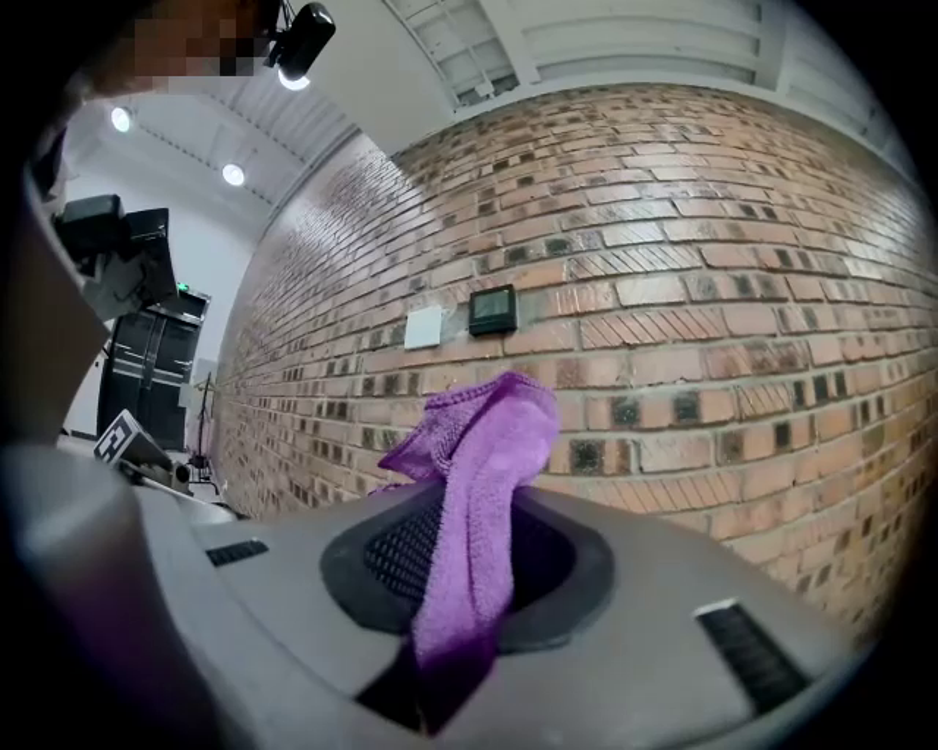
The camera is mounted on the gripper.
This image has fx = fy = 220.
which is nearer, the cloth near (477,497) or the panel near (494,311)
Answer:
The cloth
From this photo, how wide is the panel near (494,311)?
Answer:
9.1 centimeters
